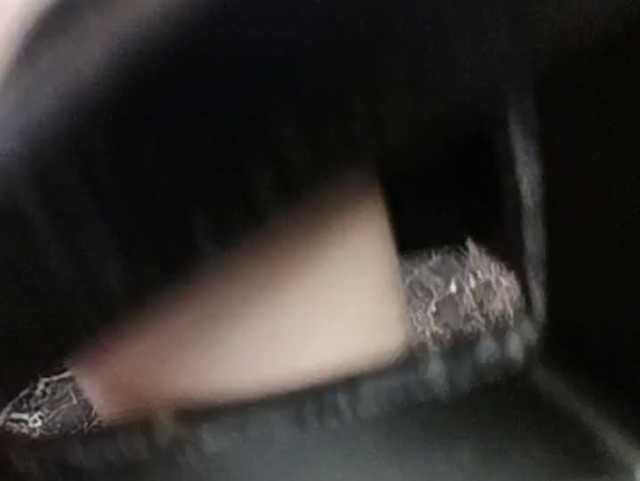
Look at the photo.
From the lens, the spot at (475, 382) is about 49 millimetres away.
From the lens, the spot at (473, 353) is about 50 millimetres away.
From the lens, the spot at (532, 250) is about 47 millimetres away.
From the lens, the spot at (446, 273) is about 487 millimetres away.
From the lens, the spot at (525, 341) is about 50 millimetres away.
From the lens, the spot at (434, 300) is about 457 millimetres away.
